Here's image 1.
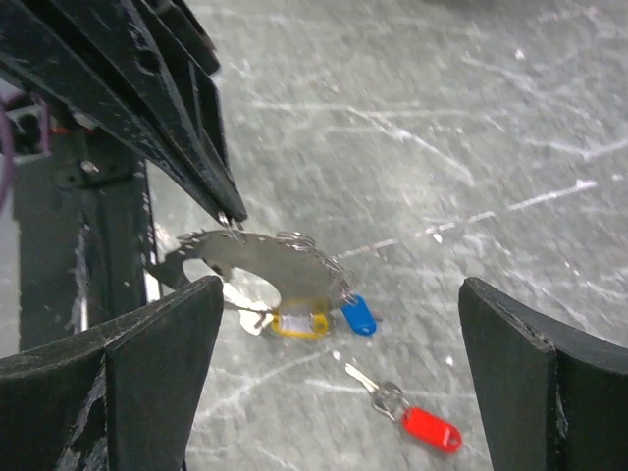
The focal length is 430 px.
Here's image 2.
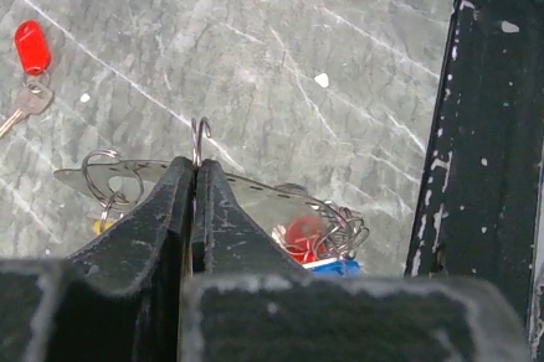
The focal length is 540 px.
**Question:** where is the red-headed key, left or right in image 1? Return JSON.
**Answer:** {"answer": "right"}

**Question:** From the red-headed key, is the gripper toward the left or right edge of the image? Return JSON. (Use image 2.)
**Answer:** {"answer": "right"}

